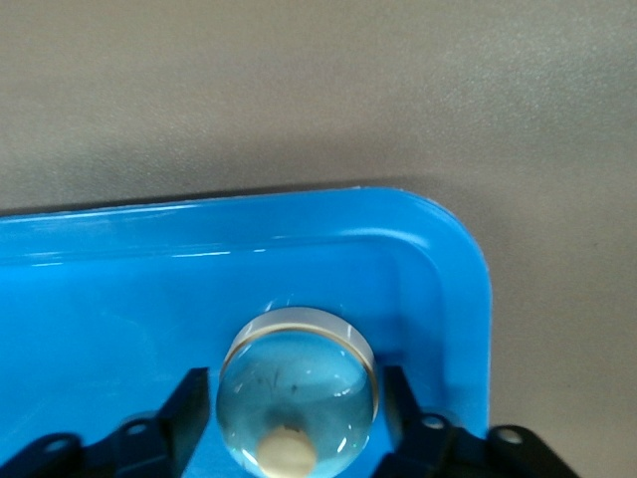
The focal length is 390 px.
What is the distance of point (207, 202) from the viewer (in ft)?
0.385

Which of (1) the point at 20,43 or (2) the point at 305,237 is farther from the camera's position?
(1) the point at 20,43

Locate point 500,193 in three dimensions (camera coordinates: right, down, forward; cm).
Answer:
(6.6, -1.7, 14.0)

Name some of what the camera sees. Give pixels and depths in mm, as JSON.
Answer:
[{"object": "blue bell", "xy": [296, 393], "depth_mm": 126}]

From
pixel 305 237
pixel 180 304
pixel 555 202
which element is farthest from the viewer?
pixel 180 304

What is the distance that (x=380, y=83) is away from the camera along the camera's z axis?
134mm

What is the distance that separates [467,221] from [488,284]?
0.035 m

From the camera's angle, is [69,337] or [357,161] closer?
[357,161]

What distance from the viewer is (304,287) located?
0.153 metres

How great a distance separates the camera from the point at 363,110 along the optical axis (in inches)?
5.38

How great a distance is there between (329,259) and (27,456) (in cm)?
10.5

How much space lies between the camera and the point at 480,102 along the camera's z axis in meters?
0.133

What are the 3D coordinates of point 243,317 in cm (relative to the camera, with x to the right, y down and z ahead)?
(-3.2, 3.2, 15.9)

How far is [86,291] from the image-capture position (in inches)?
6.41

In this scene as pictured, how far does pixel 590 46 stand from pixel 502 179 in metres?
0.050

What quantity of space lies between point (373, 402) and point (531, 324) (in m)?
0.071

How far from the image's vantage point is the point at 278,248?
5.88 inches

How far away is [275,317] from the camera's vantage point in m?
0.150
